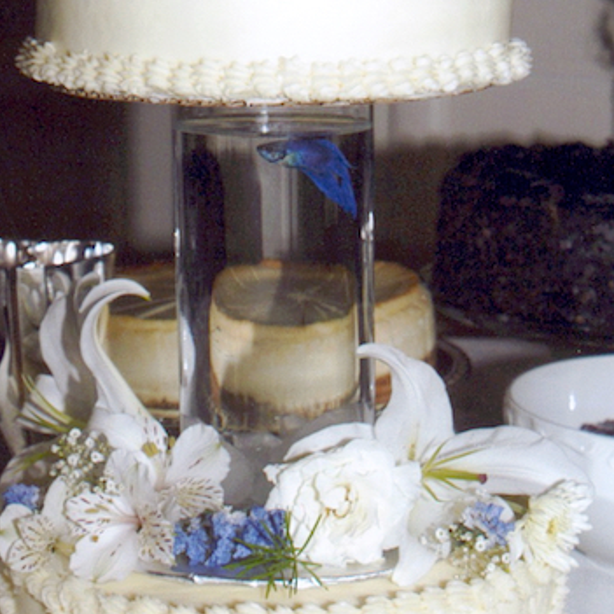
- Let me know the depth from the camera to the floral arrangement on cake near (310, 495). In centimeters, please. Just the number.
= 103.5
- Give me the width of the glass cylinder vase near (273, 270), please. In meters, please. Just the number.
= 0.103
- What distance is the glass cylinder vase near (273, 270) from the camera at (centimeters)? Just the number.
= 115.0
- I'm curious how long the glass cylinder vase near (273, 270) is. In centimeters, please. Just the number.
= 20.1
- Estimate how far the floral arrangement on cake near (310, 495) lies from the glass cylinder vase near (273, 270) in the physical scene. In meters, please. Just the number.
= 0.155
